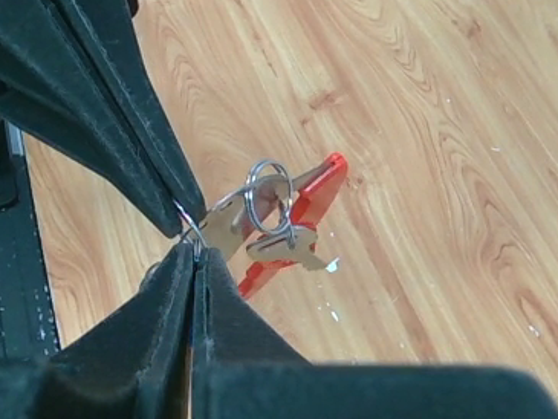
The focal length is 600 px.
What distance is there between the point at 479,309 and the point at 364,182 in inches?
5.46

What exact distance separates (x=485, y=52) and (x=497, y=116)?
7.9cm

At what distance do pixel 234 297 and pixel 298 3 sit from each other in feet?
1.876

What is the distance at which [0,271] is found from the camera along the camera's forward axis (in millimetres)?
475

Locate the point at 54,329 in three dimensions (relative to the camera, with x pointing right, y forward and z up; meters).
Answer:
(-0.177, 0.459, -0.095)

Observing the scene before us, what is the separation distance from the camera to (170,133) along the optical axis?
15.4 centimetres

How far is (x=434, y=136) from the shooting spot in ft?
1.831

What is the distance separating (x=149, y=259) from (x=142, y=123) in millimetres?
354

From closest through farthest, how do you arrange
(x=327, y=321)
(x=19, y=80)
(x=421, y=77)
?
(x=19, y=80) → (x=327, y=321) → (x=421, y=77)

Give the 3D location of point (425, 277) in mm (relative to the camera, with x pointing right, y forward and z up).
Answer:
(117, 495, -54)

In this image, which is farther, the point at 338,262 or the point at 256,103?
the point at 256,103

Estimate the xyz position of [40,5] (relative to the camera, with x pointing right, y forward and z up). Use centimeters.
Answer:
(-5.6, 13.3, 4.8)

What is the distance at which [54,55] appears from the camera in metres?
0.137

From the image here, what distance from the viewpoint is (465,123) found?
22.31 inches

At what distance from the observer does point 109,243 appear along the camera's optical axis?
493 mm

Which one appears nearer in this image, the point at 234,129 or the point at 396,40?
the point at 234,129

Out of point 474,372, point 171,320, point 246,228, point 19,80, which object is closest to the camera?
point 474,372

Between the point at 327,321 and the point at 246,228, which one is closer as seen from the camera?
the point at 246,228

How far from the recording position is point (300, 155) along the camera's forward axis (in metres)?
0.543

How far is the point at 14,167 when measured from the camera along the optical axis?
1.697 ft

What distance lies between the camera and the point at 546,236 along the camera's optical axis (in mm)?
517

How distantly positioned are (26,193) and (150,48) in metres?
0.196
